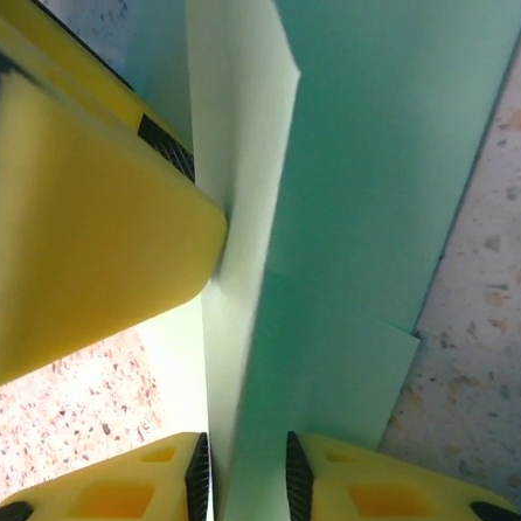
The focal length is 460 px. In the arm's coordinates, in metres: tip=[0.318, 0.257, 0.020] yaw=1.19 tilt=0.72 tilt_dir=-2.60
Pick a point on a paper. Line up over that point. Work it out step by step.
Paper: at (368, 210)
Spot straight below the gripper: (248, 454)
Error right in the picture ≈ 0.024 m
Error up in the picture ≈ 0.047 m
Picture right, in the arm's axes = (cos(yaw), sin(yaw)) = (cos(1.19), sin(1.19)) = (0.372, 0.928)
Picture up, in the arm's axes = (-sin(yaw), cos(yaw)) = (-0.928, 0.372)
Move = error right × picture right + error up × picture up = 0.024 × (0.372, 0.928) + 0.047 × (-0.928, 0.372) = (-0.035, 0.040) m
New position = tip + move = (0.318, 0.257) + (-0.035, 0.040) = (0.283, 0.297) m
Distance to move = √((-0.035)² + 0.040²) = 0.053 m
Lined up before moving (within 0.02 m)? 0.053 ≥ 0.02, so no
